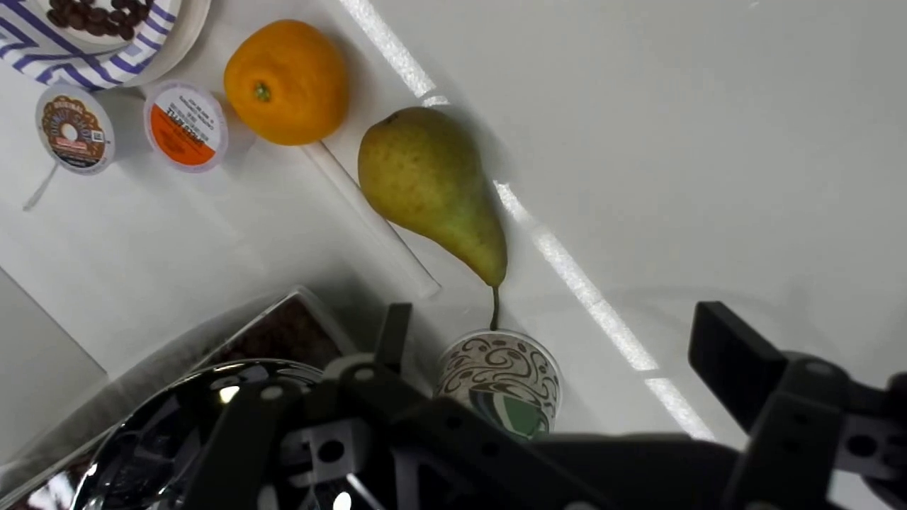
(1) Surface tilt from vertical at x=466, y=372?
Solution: about 6°
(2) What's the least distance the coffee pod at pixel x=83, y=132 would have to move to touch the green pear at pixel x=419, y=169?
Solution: about 5.7 in
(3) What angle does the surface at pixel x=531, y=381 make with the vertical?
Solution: about 5°
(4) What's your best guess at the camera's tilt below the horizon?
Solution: about 70°
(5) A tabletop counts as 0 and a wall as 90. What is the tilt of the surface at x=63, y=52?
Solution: about 67°
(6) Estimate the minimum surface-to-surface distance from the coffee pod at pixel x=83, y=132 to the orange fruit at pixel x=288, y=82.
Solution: about 3.1 in
